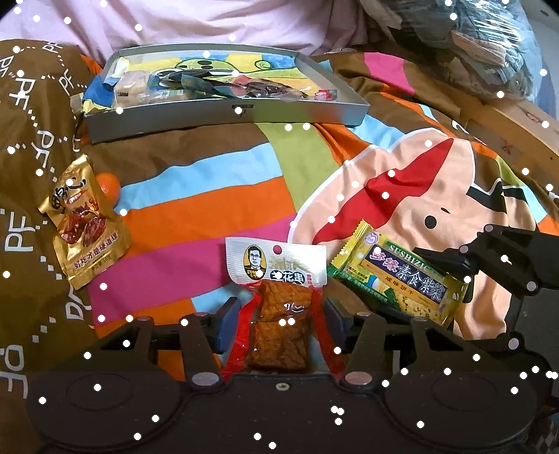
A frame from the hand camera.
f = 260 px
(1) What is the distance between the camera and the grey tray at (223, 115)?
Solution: 24.8 cm
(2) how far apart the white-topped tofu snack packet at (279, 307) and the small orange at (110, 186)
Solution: 16.1 cm
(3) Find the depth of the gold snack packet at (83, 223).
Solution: 15.1 cm
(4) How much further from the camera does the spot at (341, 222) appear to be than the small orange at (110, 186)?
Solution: 8.0 cm
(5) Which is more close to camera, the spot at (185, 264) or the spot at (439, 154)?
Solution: The spot at (185, 264)
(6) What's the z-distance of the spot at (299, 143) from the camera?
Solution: 27.7 cm
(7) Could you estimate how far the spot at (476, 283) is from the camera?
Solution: 19.9 cm
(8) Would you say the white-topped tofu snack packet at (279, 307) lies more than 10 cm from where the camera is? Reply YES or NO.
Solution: YES
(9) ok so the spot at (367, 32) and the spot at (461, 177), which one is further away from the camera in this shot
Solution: The spot at (367, 32)
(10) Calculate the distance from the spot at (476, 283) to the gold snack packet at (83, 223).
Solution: 33.9 cm
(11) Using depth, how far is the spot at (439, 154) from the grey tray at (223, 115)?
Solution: 28.4 cm
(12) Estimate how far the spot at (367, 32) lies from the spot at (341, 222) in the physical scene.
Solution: 57.8 cm
